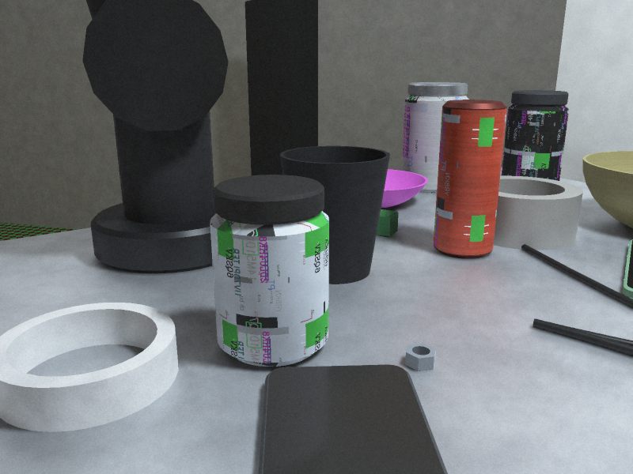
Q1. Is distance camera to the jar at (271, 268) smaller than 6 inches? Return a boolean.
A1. False

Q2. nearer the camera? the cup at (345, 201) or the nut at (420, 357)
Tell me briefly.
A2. The nut, it seems.

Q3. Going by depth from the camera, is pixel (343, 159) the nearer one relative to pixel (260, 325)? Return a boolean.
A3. False

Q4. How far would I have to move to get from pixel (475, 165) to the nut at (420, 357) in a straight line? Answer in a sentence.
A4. That's roughly 8.3 inches.

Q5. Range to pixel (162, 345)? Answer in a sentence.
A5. The depth is 11.7 inches.

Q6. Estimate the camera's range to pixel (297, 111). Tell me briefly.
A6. Maybe 77.7 inches.

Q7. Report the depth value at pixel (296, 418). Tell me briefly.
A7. 10.3 inches or so.

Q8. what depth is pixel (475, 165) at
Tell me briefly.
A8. Estimated at 18.3 inches.

